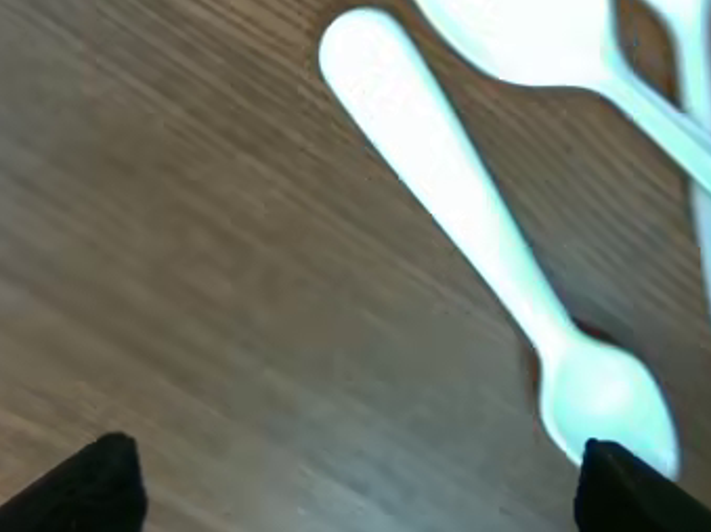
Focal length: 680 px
Annotating this image, I draw a line starting at the gripper and ending at the white spoon at (600, 399). Does it head right or left?
right
Is the white spoon at (600, 399) in the direction the gripper goes when it moves left in the camera image?
no
